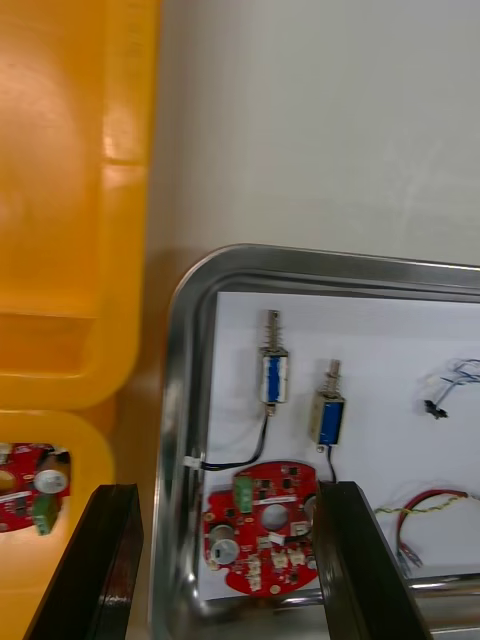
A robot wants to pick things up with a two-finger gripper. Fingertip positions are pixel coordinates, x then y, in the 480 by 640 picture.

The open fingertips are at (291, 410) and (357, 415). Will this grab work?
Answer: Yes

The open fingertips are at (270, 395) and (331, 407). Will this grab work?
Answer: No

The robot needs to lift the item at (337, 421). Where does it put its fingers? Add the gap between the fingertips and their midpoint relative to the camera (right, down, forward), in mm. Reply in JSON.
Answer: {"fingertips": [[296, 416], [352, 415]], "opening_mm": 37, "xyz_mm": [58, 65, 243]}

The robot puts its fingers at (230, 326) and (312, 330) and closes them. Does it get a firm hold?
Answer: No

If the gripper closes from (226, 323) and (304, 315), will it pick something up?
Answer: No

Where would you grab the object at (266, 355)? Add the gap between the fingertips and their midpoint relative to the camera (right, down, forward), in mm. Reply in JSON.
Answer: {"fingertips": [[238, 359], [300, 356]], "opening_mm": 37, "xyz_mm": [23, 27, 228]}

